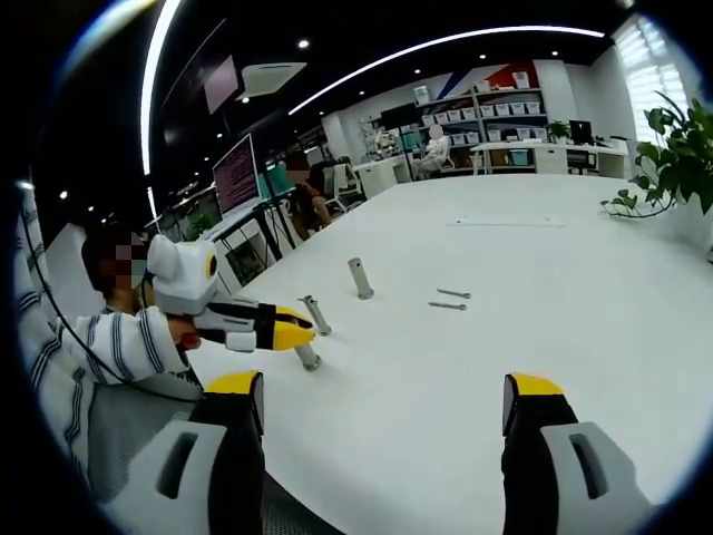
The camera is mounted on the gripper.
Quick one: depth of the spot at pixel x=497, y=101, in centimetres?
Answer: 338 centimetres.
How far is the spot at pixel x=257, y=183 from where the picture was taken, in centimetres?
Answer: 65 centimetres.
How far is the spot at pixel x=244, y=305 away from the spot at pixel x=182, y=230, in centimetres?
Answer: 506 centimetres.
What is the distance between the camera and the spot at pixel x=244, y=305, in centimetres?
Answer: 24 centimetres.
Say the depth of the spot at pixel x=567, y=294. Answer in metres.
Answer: 0.23 metres.
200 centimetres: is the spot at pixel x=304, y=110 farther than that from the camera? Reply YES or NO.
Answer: YES.
